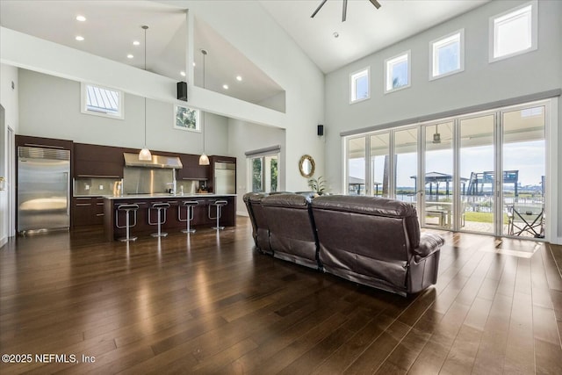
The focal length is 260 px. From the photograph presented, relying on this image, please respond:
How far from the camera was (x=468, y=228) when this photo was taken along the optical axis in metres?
5.83

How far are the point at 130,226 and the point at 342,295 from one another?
17.0 feet

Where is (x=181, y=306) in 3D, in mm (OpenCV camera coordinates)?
(-894, 1071, 2303)

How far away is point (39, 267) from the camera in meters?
3.40

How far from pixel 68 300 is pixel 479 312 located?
3738 millimetres

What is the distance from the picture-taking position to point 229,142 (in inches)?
413

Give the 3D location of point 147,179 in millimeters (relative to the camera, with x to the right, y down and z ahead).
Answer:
(-4395, -261, 8484)

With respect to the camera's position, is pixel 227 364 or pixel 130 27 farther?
pixel 130 27

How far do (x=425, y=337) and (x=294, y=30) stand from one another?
24.9ft

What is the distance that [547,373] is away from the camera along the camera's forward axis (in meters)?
1.49

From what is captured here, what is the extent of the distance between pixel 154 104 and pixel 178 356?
8800mm

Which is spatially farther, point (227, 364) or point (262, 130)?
point (262, 130)

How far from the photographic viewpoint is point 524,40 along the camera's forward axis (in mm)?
5047

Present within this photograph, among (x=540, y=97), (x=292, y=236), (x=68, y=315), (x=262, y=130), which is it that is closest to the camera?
(x=68, y=315)

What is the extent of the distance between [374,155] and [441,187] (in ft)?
6.49

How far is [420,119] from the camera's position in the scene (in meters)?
6.42

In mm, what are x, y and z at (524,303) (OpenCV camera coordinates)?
(2252, 1071, 2373)

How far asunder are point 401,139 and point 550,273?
4.47 meters

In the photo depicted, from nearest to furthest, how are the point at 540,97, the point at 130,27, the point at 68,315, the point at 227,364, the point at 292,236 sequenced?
the point at 227,364 → the point at 68,315 → the point at 292,236 → the point at 540,97 → the point at 130,27

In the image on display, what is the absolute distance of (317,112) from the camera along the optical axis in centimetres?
853

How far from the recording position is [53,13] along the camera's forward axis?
15.7 ft

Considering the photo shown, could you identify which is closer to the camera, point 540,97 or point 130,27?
point 540,97

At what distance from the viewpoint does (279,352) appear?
5.48 feet
